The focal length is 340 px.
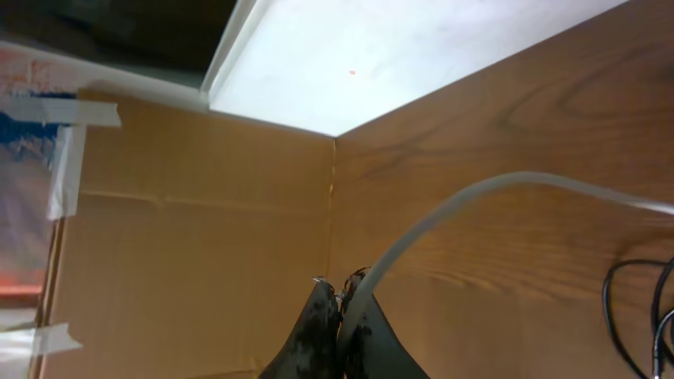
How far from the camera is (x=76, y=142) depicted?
2.240ft

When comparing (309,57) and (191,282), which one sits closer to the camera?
(309,57)

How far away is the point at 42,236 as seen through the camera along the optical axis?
2.108ft

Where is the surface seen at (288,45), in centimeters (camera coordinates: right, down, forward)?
(-7.2, -22.3, 53.5)

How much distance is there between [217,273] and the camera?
78.4 centimetres

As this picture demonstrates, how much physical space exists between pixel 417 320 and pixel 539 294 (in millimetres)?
235

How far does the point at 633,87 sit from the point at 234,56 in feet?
1.842

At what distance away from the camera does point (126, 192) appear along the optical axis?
0.715 metres

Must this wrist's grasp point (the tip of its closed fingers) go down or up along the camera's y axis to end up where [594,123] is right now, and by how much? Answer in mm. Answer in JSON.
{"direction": "up", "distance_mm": 112}

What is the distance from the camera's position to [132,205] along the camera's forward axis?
0.717 meters

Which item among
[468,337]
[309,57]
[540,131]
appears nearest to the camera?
[540,131]

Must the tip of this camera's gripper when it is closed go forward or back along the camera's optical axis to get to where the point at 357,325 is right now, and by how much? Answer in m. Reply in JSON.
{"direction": "back", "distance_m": 0.027}

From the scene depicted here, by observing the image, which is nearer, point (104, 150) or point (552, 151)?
point (552, 151)

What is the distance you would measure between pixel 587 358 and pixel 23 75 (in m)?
1.014

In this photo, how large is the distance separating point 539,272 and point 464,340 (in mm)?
165

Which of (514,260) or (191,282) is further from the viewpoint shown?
(191,282)

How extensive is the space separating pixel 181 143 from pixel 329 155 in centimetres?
38.3

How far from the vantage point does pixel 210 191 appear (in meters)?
0.797

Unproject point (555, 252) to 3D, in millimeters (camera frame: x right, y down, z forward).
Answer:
(279, 81, 426)

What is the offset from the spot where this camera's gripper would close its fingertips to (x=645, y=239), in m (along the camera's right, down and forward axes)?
(0.323, 0.019, 0.257)

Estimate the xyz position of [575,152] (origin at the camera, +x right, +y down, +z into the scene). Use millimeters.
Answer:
(300, -44, 420)

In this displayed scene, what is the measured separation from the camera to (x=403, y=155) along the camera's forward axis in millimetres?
705

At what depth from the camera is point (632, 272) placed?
1.173 ft

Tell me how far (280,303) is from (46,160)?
578 mm

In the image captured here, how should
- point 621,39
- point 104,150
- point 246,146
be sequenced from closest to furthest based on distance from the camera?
point 621,39
point 104,150
point 246,146

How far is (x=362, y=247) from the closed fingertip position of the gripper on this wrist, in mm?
708

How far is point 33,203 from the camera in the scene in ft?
2.103
